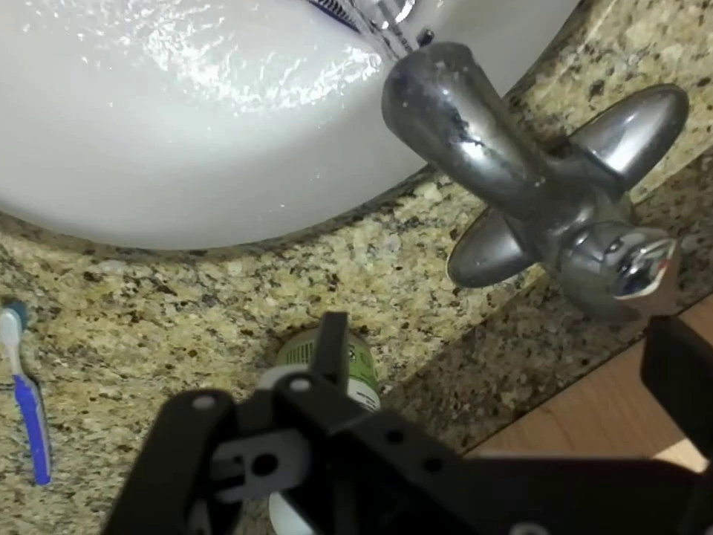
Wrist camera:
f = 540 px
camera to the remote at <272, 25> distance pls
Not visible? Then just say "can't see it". can't see it
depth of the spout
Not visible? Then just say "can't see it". Approximately 0.198 m.
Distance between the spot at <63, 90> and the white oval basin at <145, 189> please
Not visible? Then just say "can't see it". Approximately 0.073 m.
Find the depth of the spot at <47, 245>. Approximately 0.310 m.
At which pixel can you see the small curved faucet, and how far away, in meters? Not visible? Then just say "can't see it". <546, 182>, 0.215 m
